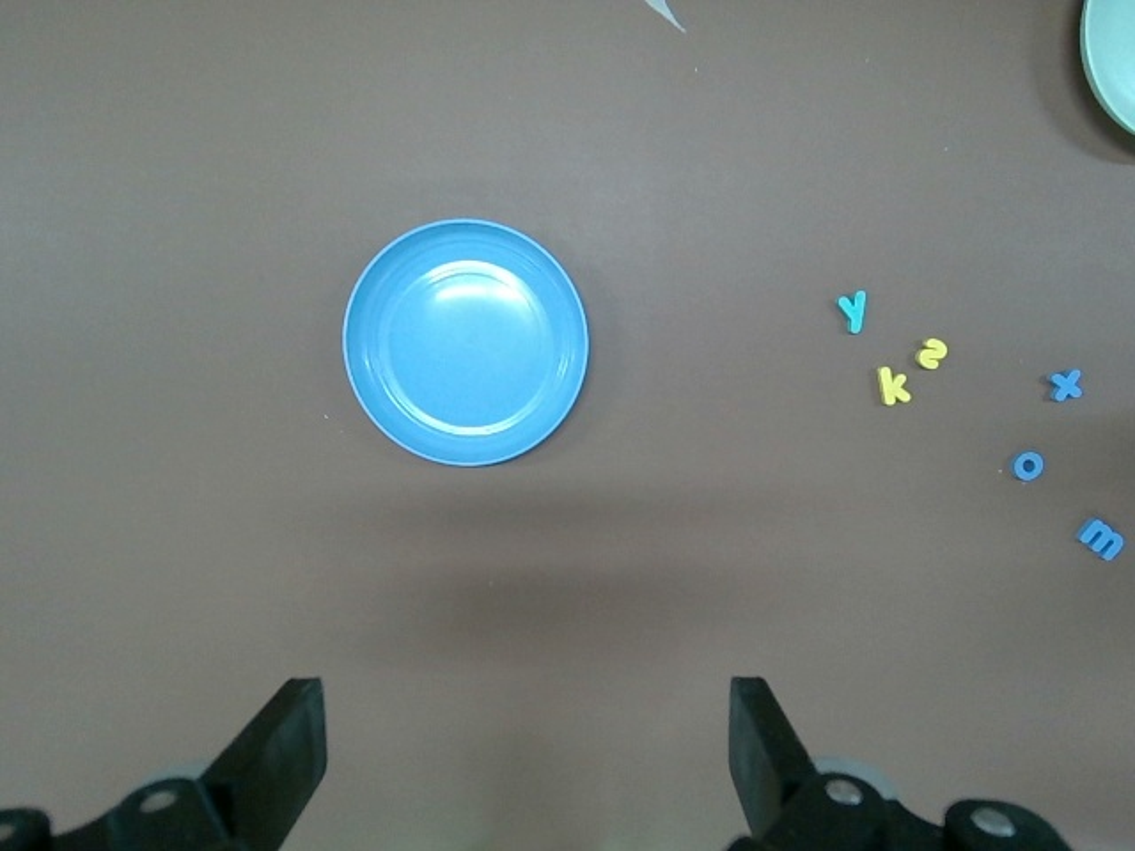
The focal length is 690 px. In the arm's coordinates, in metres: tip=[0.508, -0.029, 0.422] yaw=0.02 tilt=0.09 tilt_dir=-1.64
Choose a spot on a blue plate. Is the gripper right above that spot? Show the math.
Blue plate: at (467, 323)
Spot straight below the gripper: (565, 418)
Error right in the picture ≈ -0.079 m
Error up in the picture ≈ 0.082 m
Picture right, in the arm's axes = (cos(yaw), sin(yaw)) = (cos(0.02), sin(0.02)) = (1.000, 0.020)
Picture up, in the arm's axes = (-sin(yaw), cos(yaw)) = (-0.020, 1.000)
Move = error right × picture right + error up × picture up = -0.079 × (1.000, 0.020) + 0.082 × (-0.020, 1.000) = (-0.081, 0.080) m
Goal = tip + move = (0.508, -0.029) + (-0.081, 0.080) = (0.427, 0.051) m
Distance to move = √((-0.081)² + 0.080²) = 0.114 m
Lined up (within 0.02 m)? 0.114 ≥ 0.02, so no
